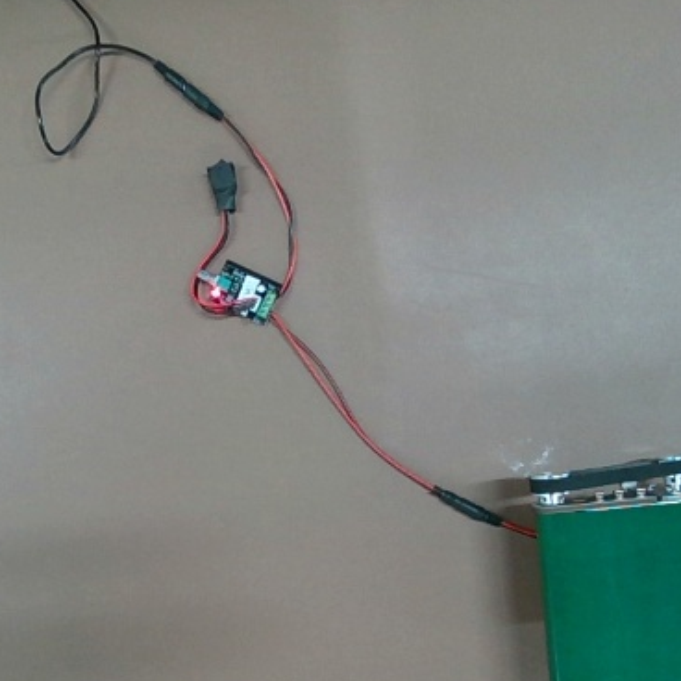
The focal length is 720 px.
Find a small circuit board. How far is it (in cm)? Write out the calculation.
Pixel: (250, 291)
Edge pixels: (217, 279), (273, 305)
Apparent span = sqrt((273 - 217)^2 + (305 - 279)^2) = 62 px
True span: about 4.8 cm
Depth = focal length * true span / apparent span = 720 * 4.8 / 62 = 55.7 cm
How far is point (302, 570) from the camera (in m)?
0.584
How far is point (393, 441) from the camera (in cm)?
57.3
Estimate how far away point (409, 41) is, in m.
0.553
